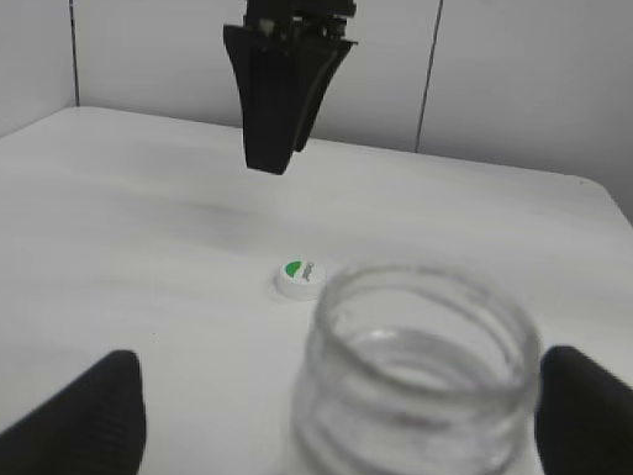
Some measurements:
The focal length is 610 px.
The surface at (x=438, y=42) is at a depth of 668 mm.
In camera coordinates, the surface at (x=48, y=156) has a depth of 572 mm.
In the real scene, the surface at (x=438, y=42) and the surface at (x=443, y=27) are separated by 17 mm, point to point.
